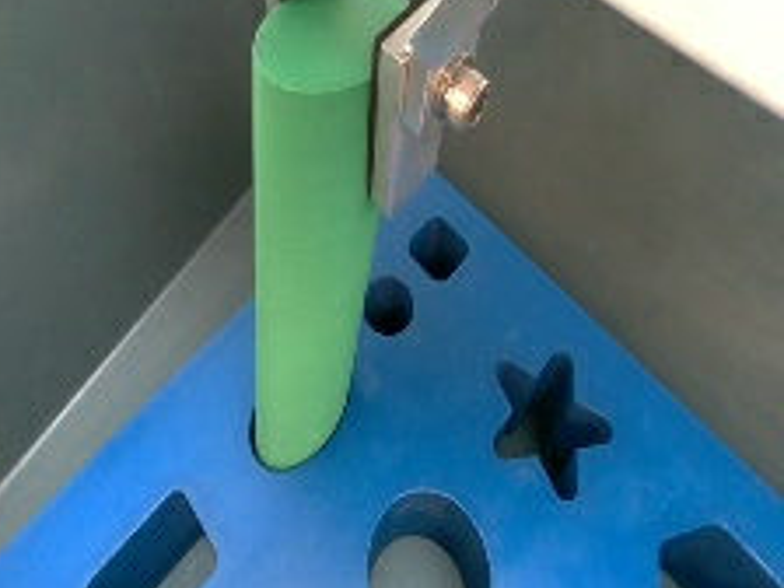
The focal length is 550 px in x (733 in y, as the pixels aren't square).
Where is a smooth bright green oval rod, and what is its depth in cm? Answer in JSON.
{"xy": [313, 57], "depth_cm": 11.7}
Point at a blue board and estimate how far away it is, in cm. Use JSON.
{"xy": [561, 551], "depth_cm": 19.1}
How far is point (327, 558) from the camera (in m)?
0.196
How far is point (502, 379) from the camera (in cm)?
23.2
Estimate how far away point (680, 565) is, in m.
0.218
